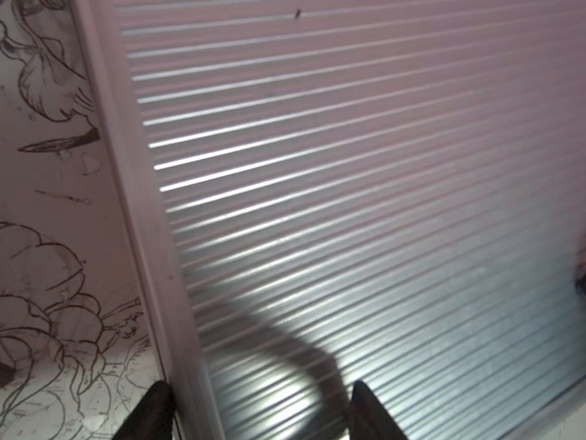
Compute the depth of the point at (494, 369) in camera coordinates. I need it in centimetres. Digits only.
12.2

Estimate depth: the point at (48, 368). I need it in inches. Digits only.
4.7

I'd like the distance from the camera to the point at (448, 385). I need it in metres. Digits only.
0.115

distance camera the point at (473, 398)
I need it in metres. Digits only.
0.119

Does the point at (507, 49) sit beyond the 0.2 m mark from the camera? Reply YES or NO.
NO

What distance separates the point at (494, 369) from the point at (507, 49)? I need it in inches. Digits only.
4.1

